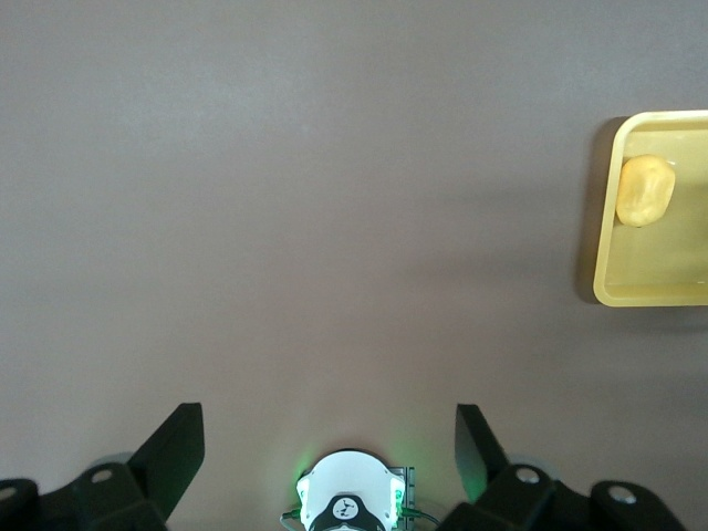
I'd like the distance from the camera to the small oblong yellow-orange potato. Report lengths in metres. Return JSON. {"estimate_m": 0.540}
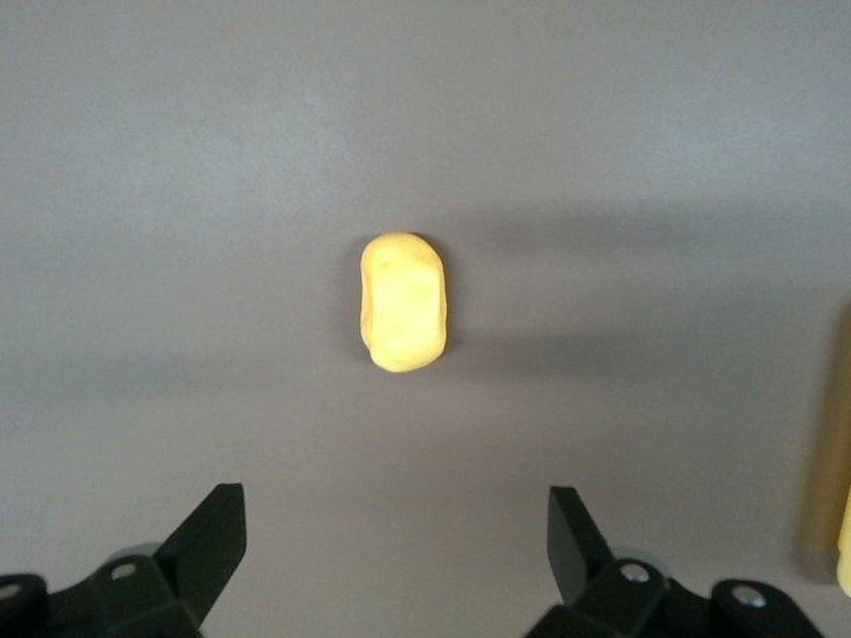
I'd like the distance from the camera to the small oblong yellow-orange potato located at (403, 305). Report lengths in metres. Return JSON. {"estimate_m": 0.307}
